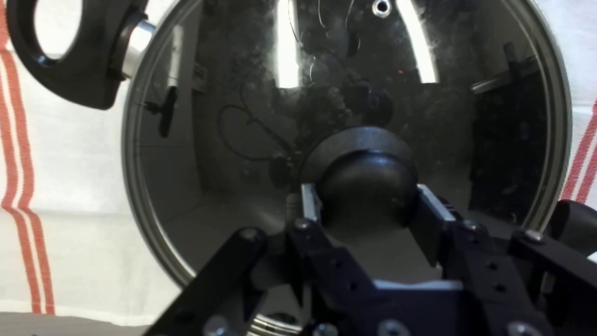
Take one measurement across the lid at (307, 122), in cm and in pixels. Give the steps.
True span: about 25.5 cm
Endpoints: (123, 150), (566, 85)
Apparent span = sqrt((566 - 123)^2 + (150 - 85)^2) = 448 px
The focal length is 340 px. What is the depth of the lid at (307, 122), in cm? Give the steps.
Distance = focal length * true span / apparent span = 340 * 25.5 / 448 = 19.4 cm
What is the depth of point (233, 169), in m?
0.205
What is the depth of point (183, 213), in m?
0.211
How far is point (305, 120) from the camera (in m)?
0.195
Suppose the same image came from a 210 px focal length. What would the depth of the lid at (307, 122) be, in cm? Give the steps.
Distance = focal length * true span / apparent span = 210 * 25.5 / 448 = 12.0 cm
